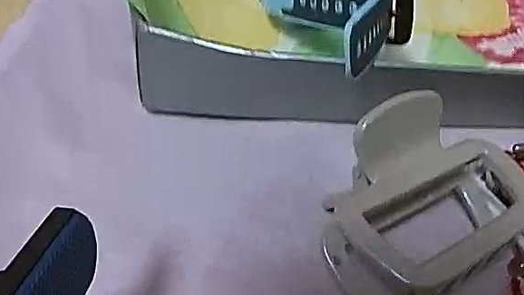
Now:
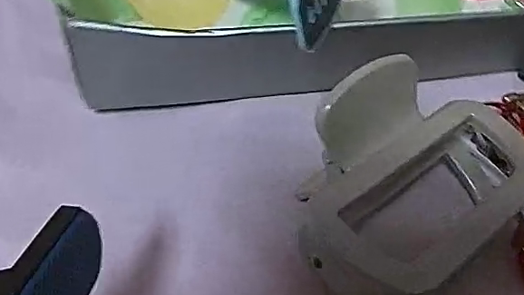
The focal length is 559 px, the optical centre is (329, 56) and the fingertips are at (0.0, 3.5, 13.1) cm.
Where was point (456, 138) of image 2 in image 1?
[468, 173]
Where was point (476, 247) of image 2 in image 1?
[480, 257]
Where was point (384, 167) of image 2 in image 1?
[406, 183]
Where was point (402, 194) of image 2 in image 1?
[415, 216]
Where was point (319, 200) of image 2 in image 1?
[345, 207]
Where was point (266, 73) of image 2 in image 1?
[310, 100]
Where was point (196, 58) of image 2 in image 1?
[251, 77]
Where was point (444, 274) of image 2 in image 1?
[451, 275]
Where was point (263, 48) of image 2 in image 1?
[311, 75]
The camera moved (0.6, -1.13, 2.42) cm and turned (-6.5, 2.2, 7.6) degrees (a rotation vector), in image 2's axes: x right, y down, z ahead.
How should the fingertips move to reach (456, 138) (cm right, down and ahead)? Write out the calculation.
In image 1: (468, 173)
Lens distortion: small
With the camera's turn undone = (468, 173) rotated by (6.5, -2.2, -7.6) degrees = (453, 90)
Disparity in y = 90 − 138 = -48 px
Pixels from centre = 90 − 56 = 34 px
Depth = (focal length × move down − pixels from centre × move ahead) / disparity = (559 × (-1.13) − 34 × 2.42) / (-48) = (-631.67 − 82.28) / (-48) = -713.95 / (-48) = 14.9 cm
Right of the camera = (x − centre x) × depth / focal length = (456 − 329) × 14.9 / 559 = 3.4 cm
Down from the camera = (y − centre y) × depth / focal length = (138 − 56) × 14.9 / 559 = 2.2 cm
From the fingertips = (right, down, depth) − fingertips = (3.4, 2.2, 14.9) − (0.0, 3.5, 13.1) = (3.4, -1.3, 1.8) cm
Would the fingertips close on that exact spot? no
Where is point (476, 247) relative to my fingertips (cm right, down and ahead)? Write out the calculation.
In image 1: (480, 257)
Lens distortion: large, but it has little effect on this depth
With the camera's turn undone = (480, 257) rotated by (6.5, -2.2, -7.6) degrees = (473, 167)
Disparity in y = 167 − 247 = -80 px
Pixels from centre = 167 − 56 = 111 px
Depth = (focal length × move down − pixels from centre × move ahead) / disparity = (559 × (-1.13) − 111 × 2.42) / (-80) = (-631.67 − 268.62) / (-80) = -900.29 / (-80) = 11.3 cm
Right of the camera ≈ 3.2 cm
Down from the camera ≈ 4.1 cm
From the fingertips = (right, down, depth) − fingertips = (3.2, 4.1, 11.3) − (0.0, 3.5, 13.1) = (3.2, 0.6, -1.8) cm
Would the fingertips close on that exact spot? maybe
